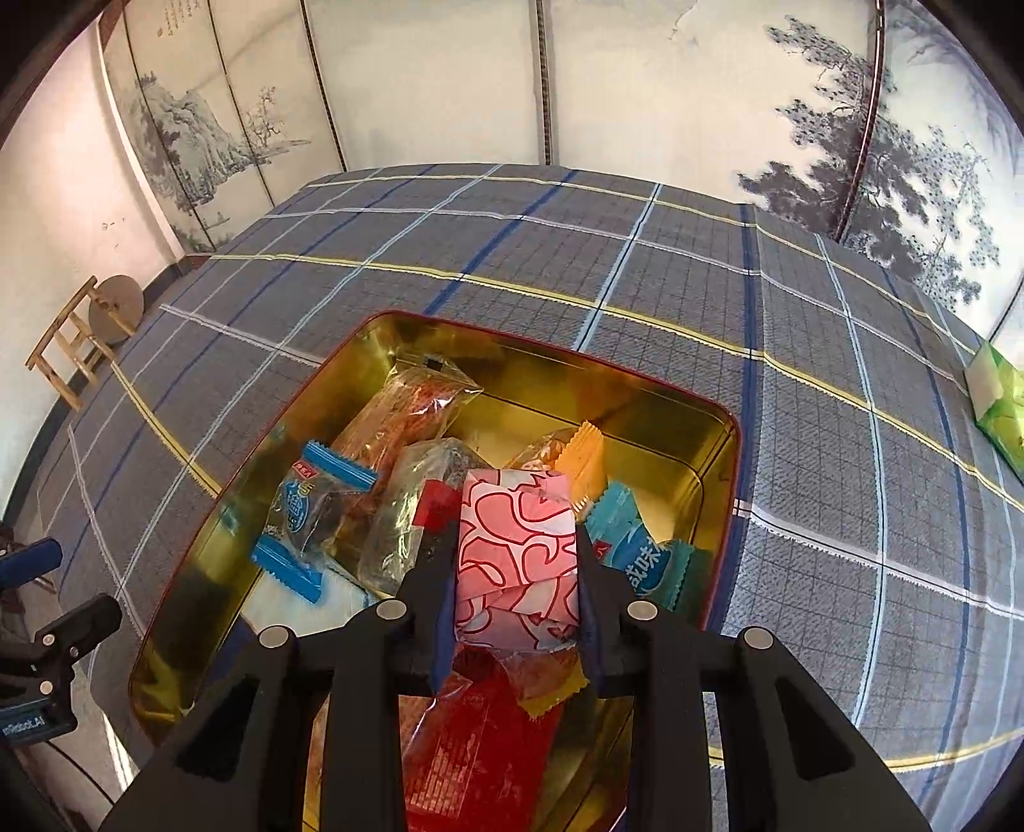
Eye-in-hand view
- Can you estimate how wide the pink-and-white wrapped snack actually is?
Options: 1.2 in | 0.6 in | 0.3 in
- 1.2 in
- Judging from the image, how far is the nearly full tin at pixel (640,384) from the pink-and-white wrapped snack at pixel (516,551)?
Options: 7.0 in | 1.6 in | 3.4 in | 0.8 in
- 3.4 in
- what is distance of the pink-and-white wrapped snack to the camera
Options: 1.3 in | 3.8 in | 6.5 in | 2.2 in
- 3.8 in
